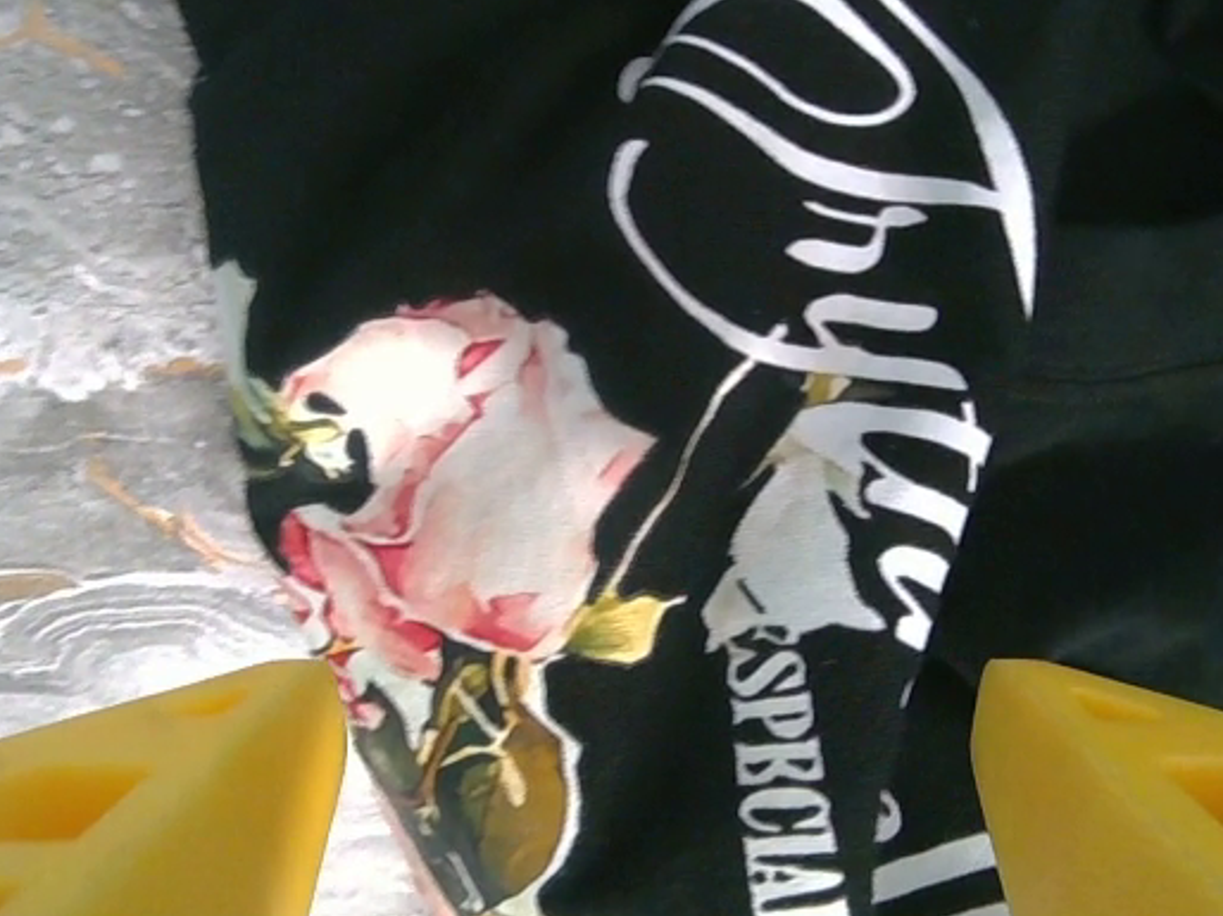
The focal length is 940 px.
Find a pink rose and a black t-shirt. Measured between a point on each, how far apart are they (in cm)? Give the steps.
Pink rose: pixel (498, 455), depth ≈ 13.5 cm
Black t-shirt: pixel (698, 160), depth ≈ 13.8 cm
Gap across the image ≈ 5.2 cm
Depth gap = 13.8 − 13.5 = 0.3 cm
Total distance = √(gap across the image² + depth gap²) = √(5.2² + 0.3²) = 5.2 cm
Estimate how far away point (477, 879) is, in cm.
13.4
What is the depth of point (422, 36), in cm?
14.5
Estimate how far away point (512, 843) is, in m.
0.132
